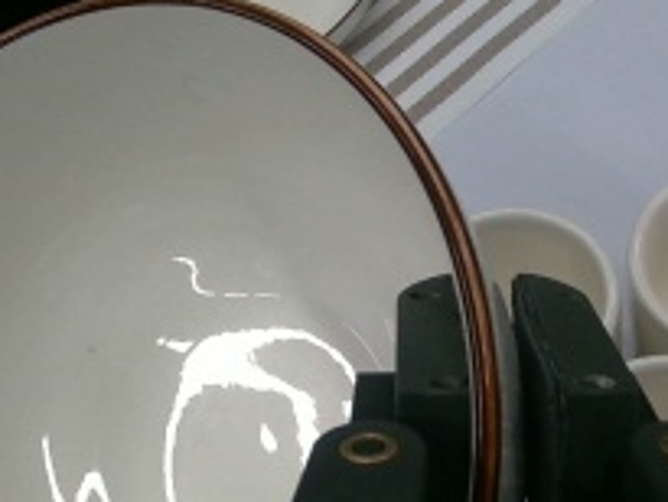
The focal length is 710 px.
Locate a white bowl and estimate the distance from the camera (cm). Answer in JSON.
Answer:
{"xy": [96, 327], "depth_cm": 18.7}

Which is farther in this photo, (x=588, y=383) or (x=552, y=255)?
(x=552, y=255)

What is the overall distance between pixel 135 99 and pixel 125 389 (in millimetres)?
73

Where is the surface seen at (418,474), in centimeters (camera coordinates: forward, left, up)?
(6.6, -0.8, -2.1)

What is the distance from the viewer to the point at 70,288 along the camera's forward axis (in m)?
0.187

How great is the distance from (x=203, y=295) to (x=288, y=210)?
0.113ft

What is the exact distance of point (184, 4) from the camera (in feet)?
0.441

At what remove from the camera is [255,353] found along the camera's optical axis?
0.179 metres

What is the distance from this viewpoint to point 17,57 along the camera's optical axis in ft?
0.525

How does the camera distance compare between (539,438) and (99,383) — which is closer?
(539,438)

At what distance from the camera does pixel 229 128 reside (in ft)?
0.521

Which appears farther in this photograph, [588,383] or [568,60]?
[568,60]

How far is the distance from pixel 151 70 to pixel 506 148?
7.64 inches

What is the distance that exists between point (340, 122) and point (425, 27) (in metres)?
0.266

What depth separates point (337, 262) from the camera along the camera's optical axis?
164mm

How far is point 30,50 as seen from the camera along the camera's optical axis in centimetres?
15.8

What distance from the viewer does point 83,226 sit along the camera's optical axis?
18.3cm

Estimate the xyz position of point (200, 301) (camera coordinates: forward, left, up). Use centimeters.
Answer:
(18.3, 3.3, -1.3)
